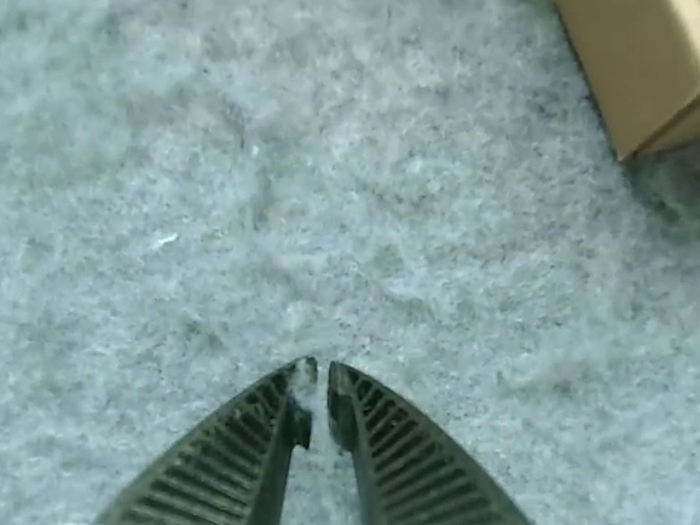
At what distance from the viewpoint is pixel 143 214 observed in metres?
0.145

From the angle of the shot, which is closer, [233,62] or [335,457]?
[335,457]

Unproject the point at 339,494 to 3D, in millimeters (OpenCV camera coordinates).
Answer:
(-3, 55, 129)

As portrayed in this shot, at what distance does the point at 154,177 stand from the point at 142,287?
0.030m

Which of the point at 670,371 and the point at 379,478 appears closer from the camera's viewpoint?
the point at 379,478

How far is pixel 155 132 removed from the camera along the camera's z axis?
5.86 inches

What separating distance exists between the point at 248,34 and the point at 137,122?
0.039 m

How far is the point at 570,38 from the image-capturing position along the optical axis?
5.75 inches

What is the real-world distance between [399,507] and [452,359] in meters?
0.055

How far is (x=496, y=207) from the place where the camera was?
139mm

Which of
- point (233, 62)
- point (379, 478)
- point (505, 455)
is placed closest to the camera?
point (379, 478)

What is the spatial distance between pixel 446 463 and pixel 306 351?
0.173 ft

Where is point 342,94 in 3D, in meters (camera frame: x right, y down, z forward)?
(-0.002, -0.045, 0.147)

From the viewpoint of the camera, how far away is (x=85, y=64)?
0.504 feet

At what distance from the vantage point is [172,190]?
14.6cm

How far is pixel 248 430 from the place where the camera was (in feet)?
0.328

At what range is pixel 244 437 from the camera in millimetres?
99

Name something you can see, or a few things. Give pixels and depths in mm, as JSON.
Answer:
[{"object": "cardboard box", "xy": [649, 56], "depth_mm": 114}]
